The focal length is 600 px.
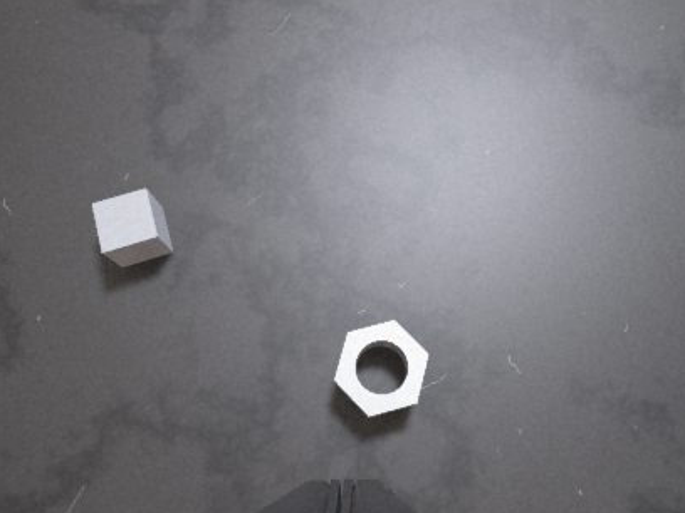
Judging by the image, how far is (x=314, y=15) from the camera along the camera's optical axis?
0.977 ft

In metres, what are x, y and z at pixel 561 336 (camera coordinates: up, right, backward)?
(-0.033, 0.092, -0.250)

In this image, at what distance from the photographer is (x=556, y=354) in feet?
0.81

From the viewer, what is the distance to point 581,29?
0.29m

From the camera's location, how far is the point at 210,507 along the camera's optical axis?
0.24m

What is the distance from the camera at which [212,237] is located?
266mm

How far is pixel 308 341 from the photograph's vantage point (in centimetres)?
25.3

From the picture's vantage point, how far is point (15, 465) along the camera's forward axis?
243 millimetres

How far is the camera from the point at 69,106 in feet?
0.94
